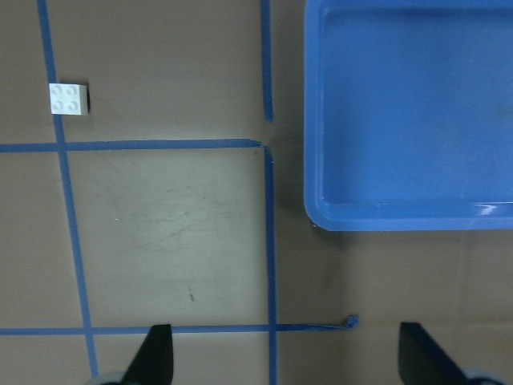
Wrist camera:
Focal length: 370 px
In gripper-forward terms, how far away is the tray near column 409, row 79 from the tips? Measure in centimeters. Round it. 25 cm from the fingertips.
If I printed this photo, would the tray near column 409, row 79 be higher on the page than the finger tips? Yes.
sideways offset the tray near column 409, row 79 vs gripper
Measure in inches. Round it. 6 in right, roughly.
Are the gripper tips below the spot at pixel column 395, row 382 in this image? No.
